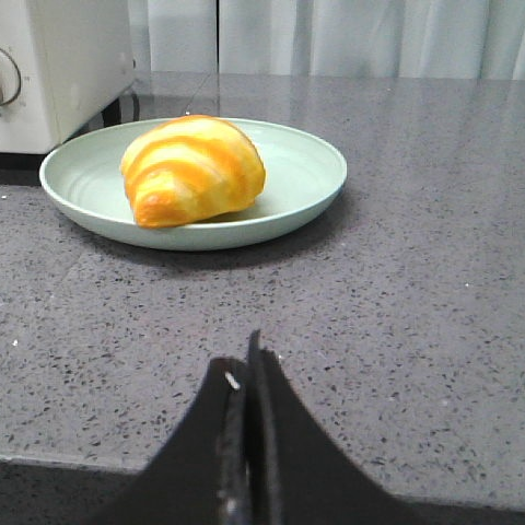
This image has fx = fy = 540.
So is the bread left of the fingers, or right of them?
Left
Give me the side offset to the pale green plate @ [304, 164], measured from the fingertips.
Right by 46 mm
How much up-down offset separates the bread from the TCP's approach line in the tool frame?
Up by 14 mm
